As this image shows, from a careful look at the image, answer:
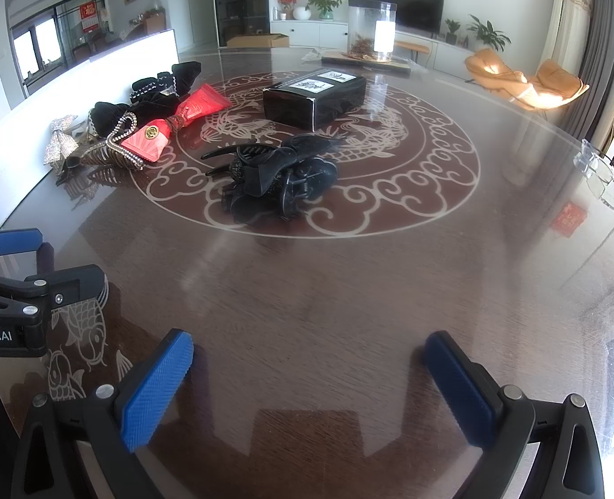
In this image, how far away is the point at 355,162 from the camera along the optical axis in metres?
0.199

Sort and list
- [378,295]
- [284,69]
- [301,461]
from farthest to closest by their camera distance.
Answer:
1. [284,69]
2. [378,295]
3. [301,461]

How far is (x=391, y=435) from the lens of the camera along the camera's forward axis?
0.089 m

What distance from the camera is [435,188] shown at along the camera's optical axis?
0.602ft

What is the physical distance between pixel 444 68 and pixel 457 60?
0.539ft

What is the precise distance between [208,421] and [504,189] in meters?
0.264

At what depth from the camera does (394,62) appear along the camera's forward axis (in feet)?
1.320

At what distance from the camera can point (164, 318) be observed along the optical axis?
121 millimetres

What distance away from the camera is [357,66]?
0.399 m

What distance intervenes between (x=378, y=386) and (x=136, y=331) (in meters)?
0.119

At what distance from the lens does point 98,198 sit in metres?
0.182

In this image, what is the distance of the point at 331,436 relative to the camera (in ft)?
0.295

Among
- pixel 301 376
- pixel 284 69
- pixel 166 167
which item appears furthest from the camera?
pixel 284 69

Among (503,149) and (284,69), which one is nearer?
(503,149)

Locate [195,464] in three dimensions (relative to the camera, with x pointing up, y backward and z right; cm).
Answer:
(-8.7, -7.9, -4.5)

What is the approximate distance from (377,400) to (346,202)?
11.7cm

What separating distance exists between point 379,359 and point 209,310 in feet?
0.269

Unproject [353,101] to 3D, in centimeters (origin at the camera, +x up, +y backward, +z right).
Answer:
(15.7, -25.7, 4.9)

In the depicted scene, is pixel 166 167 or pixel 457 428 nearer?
pixel 457 428

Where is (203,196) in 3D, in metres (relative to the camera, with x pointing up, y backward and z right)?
(0.036, -0.175, -0.070)

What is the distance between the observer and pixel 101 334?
11.2cm

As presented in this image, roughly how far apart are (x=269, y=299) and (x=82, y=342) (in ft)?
0.369

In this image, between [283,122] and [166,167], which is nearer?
[166,167]
